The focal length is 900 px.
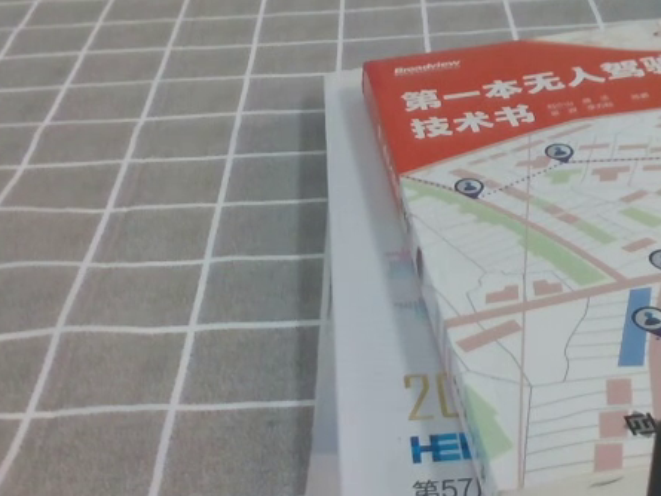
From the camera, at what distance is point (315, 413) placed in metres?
0.296

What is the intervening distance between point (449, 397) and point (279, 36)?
320mm

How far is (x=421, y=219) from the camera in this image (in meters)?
0.317

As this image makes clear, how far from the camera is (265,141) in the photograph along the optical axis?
441 millimetres

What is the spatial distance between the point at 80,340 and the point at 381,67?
0.179m

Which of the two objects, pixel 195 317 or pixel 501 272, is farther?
pixel 195 317

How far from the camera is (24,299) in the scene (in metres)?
0.363

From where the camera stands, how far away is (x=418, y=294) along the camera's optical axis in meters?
0.309

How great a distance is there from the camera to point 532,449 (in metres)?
0.230

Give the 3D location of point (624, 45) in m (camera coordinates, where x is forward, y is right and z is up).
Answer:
(0.398, 0.130, 0.089)

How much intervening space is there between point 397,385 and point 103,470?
98 millimetres

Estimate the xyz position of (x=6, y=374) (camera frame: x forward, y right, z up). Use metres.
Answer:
(0.329, -0.116, -0.046)

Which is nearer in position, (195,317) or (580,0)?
(195,317)

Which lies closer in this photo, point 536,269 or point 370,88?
point 536,269

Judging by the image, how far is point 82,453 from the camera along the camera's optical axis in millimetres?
295

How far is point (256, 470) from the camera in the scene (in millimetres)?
281

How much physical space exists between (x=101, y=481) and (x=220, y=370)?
0.184 ft

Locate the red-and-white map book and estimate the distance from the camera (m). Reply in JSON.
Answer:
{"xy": [609, 238], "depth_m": 0.294}
